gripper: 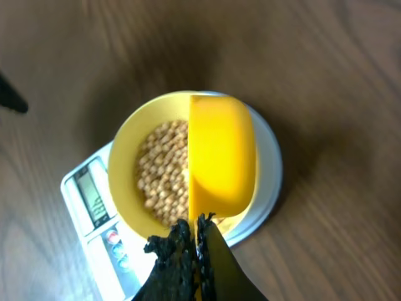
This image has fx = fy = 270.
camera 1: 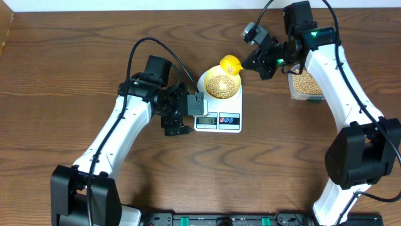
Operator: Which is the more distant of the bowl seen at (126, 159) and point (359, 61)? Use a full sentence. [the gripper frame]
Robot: Ranking the bowl seen at (126, 159) and point (359, 61) by depth, the farther comes out as point (359, 61).
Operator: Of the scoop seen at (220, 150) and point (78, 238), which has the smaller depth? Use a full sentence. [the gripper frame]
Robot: The nearer to the camera, of the scoop seen at (220, 150) and point (78, 238), is the scoop seen at (220, 150).
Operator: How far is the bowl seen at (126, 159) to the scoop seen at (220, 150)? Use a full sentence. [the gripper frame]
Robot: The distance separating the bowl seen at (126, 159) and the scoop seen at (220, 150) is roughly 5.0 in.
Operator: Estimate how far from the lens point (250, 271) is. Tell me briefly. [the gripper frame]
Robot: In camera coordinates, point (250, 271) has a depth of 9.9 in.
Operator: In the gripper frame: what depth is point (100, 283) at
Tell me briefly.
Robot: The range from the camera to point (100, 283) is 10.4 in.
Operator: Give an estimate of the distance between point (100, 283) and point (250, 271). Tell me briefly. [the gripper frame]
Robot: As the crow flies, point (100, 283) to point (250, 271) is 5.8 in.
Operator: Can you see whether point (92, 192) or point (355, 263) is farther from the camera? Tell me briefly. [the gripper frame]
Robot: For point (92, 192) versus point (355, 263), the deeper object is point (92, 192).
